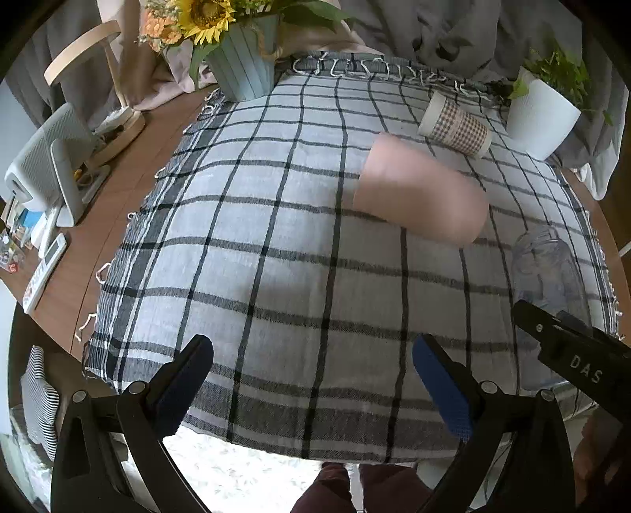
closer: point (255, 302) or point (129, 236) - Point (255, 302)
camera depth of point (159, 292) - 19.4 centimeters
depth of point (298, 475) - 58.3 centimeters
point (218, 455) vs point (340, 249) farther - Point (218, 455)
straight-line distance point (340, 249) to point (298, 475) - 79.9 centimeters
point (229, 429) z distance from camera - 14.3 centimeters
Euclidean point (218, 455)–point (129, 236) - 79.3 centimeters
